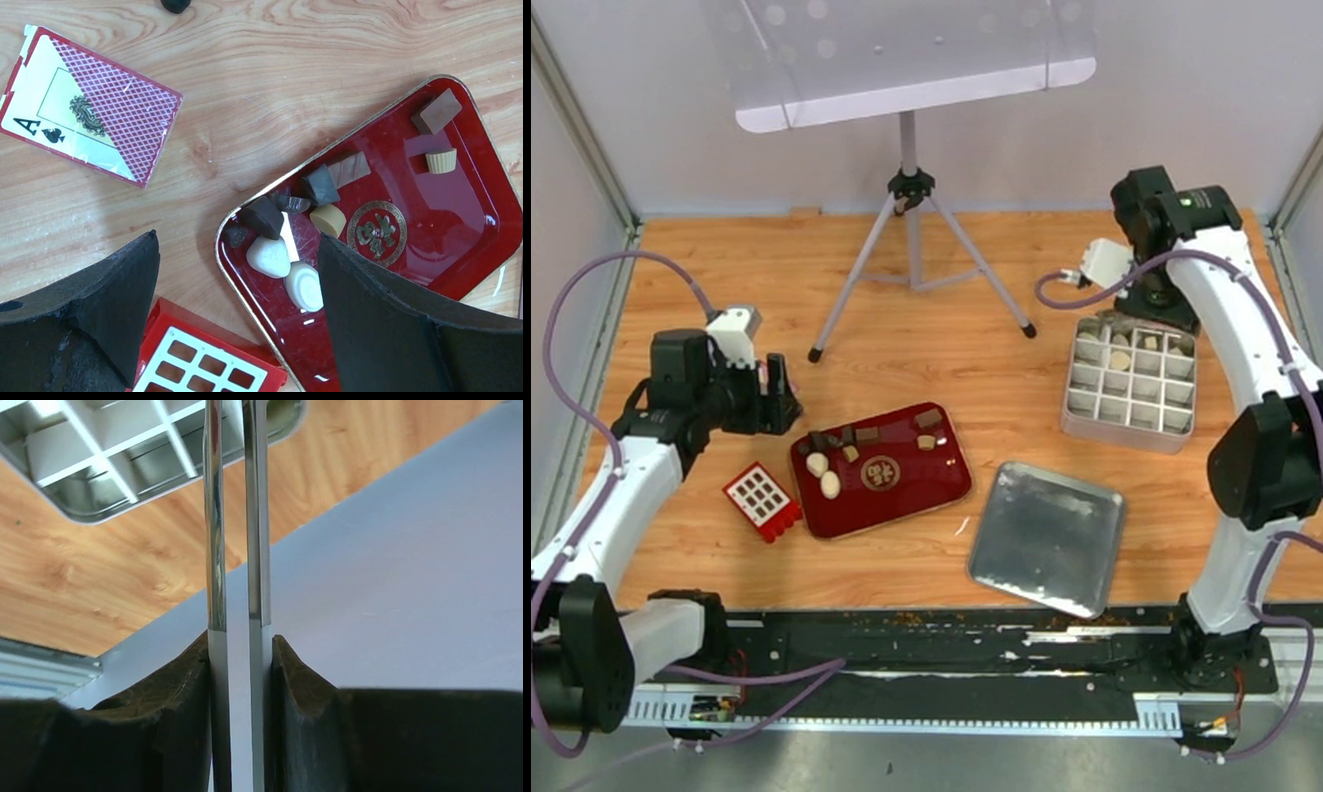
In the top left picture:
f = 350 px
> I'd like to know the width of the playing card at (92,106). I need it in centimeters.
Around 6.3 cm, I'd say.
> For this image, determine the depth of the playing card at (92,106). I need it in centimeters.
20.8 cm or so.
